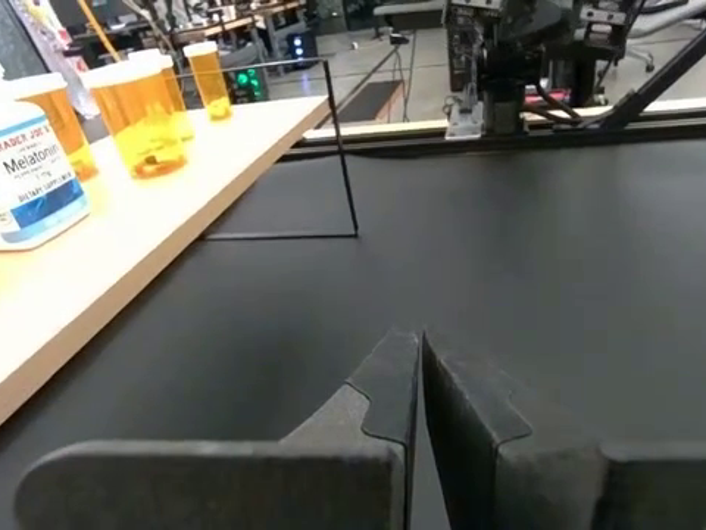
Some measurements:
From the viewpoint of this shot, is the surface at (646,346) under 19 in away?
Yes.
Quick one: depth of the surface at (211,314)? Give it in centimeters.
Approx. 43.6 cm.
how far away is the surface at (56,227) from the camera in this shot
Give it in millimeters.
Approx. 255 mm.
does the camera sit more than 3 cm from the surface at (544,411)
Yes.
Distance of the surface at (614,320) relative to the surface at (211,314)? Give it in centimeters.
Approx. 33.4 cm.
